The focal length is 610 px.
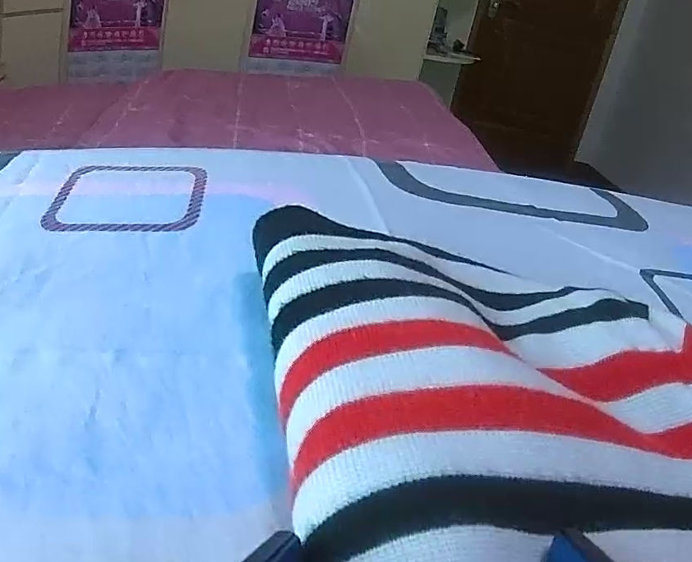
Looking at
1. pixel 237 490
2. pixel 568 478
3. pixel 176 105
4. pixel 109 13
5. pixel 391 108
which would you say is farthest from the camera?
pixel 109 13

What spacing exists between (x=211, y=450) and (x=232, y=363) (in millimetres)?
54

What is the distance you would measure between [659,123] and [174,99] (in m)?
2.49

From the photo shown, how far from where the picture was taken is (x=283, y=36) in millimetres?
2422

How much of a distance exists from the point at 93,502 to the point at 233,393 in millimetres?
79

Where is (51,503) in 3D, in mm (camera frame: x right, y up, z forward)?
(-107, -73, 189)

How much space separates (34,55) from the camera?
2205mm

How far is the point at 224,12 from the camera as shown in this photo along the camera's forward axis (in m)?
2.32

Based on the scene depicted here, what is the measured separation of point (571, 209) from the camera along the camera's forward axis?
1.743ft

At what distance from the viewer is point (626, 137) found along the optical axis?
3165 mm

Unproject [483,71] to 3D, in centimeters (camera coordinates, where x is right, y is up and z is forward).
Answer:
(69.5, 115.1, 310.9)

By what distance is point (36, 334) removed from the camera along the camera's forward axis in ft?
0.89

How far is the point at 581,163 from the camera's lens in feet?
11.48

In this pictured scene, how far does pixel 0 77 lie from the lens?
2166mm

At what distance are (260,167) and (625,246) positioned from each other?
0.31 metres

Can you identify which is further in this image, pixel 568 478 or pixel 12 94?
pixel 12 94

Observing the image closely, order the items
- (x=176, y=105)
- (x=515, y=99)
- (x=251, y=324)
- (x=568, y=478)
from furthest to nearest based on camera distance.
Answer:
(x=515, y=99) > (x=176, y=105) > (x=251, y=324) > (x=568, y=478)

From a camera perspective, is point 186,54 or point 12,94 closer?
point 12,94

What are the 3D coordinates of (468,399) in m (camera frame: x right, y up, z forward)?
(0.036, -0.035, 0.175)

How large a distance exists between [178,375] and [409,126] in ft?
4.55

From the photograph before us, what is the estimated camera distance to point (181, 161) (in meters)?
0.49

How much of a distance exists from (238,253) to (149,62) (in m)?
2.31
